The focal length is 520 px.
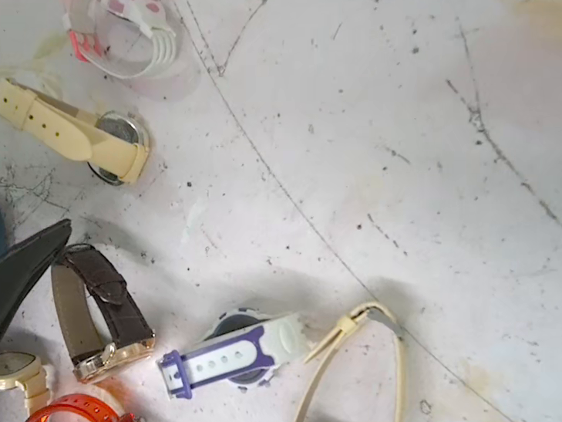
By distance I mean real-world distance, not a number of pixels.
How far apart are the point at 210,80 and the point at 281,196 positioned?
2.52 inches

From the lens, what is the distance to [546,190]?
0.207 metres

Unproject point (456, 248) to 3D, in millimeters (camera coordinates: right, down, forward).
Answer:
(62, 14, 214)

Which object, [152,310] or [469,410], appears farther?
[152,310]

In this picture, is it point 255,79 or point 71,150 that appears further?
point 255,79

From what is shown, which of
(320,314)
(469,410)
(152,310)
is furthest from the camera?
(152,310)

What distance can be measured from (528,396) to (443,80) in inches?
4.39

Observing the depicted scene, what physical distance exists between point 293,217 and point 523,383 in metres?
0.102

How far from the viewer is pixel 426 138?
22.0 centimetres

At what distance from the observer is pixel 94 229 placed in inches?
10.62

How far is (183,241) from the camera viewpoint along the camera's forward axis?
251 millimetres

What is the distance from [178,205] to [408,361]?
0.399 feet

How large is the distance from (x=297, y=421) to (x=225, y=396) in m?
0.044

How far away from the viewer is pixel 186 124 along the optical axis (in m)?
0.255

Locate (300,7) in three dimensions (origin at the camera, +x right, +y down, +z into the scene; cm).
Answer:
(0.5, -8.2, 24.2)

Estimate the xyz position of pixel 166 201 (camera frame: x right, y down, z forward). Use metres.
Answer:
(-0.059, -0.004, 0.256)

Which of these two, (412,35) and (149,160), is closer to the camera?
(412,35)

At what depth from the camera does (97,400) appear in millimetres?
251

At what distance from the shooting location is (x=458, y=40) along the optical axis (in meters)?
0.220

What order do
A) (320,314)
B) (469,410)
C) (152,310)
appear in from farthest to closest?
(152,310), (320,314), (469,410)

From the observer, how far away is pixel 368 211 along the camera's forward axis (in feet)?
0.739

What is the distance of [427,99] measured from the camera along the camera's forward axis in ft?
0.728

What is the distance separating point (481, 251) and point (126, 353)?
148 millimetres
